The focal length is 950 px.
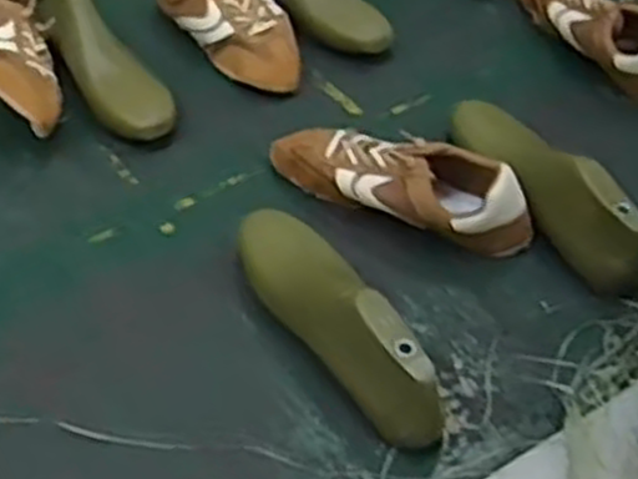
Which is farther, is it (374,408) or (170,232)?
(170,232)

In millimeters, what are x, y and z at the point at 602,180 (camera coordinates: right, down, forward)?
(256, -54, 878)

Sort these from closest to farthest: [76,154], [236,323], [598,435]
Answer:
[598,435]
[236,323]
[76,154]

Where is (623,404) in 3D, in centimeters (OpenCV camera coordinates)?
(24.1, 13.1, 77.8)

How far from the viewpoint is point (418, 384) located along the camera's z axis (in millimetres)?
742

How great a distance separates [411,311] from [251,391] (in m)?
0.174

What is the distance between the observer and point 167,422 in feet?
2.604

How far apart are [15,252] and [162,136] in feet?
0.657

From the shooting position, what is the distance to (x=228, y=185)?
38.79 inches

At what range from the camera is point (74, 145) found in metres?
1.034

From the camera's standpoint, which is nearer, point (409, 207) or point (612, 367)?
point (612, 367)

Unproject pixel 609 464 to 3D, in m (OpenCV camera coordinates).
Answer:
(0.216, 0.167, 0.731)

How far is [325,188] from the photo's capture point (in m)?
0.972

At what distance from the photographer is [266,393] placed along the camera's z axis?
0.813m

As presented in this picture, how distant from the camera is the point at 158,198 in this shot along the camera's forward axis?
3.197 ft

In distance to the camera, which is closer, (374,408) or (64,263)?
(374,408)

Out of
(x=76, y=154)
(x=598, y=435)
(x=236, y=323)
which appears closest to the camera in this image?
(x=598, y=435)

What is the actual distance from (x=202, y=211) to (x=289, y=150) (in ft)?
0.362

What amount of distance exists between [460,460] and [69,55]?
0.627 metres

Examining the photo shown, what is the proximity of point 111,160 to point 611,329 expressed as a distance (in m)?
0.532

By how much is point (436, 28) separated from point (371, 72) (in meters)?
0.242

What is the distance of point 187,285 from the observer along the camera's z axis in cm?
89.7

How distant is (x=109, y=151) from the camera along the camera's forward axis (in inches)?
40.14
